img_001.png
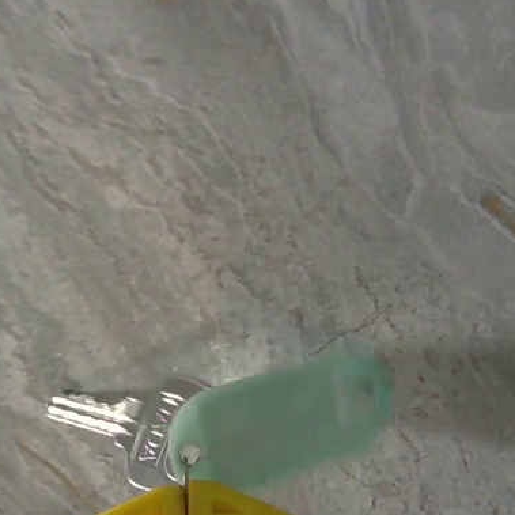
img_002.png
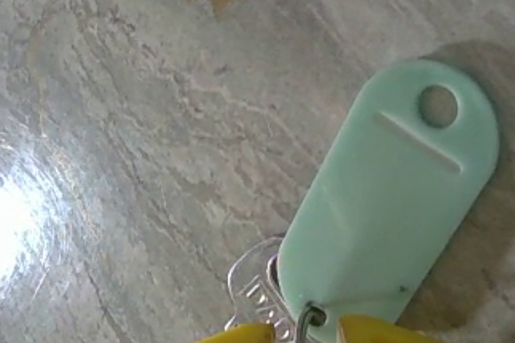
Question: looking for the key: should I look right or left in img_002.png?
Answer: right

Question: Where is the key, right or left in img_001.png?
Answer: left

